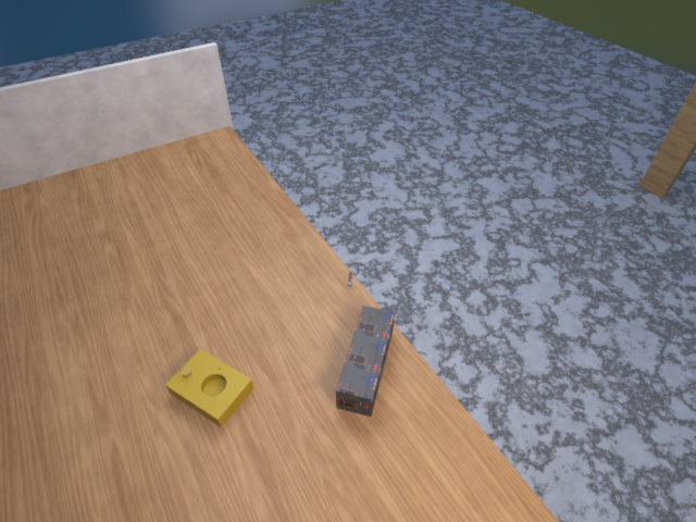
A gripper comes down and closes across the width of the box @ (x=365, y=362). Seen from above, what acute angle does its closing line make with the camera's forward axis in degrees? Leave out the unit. 75
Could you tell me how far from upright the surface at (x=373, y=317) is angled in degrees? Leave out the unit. 90
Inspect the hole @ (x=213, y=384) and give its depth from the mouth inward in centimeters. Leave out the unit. 2.0
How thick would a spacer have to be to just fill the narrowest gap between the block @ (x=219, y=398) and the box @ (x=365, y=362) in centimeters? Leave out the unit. 17.1
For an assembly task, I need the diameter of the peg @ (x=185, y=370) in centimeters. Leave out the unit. 1.8
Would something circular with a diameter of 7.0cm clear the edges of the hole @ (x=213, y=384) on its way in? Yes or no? no
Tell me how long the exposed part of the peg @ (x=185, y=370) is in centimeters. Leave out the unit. 1.1
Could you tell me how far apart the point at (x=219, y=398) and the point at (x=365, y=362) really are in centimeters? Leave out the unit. 28.6
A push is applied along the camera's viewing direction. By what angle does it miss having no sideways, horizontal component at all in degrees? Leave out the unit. 44
